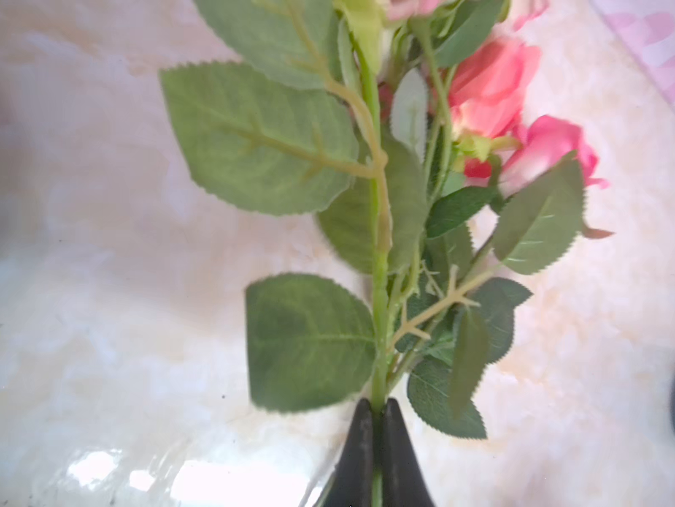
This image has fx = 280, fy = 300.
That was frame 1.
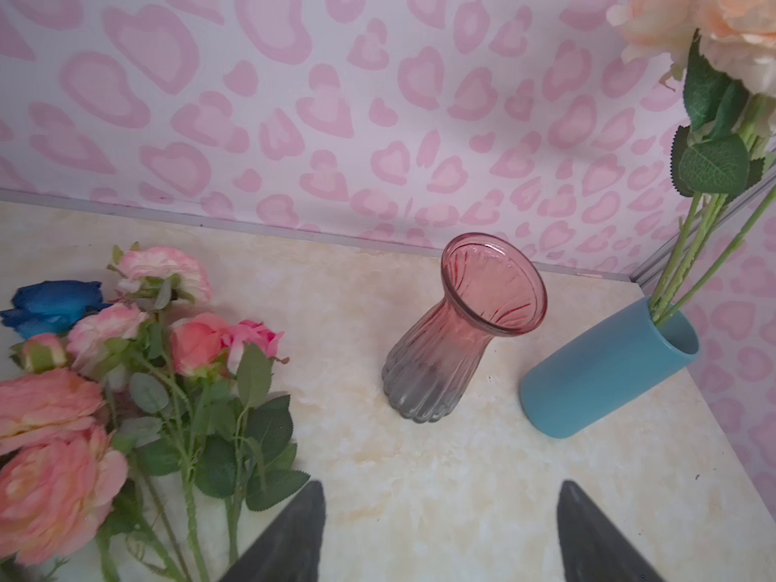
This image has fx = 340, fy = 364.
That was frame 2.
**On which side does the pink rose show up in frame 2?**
Left

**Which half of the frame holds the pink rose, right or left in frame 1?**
Right

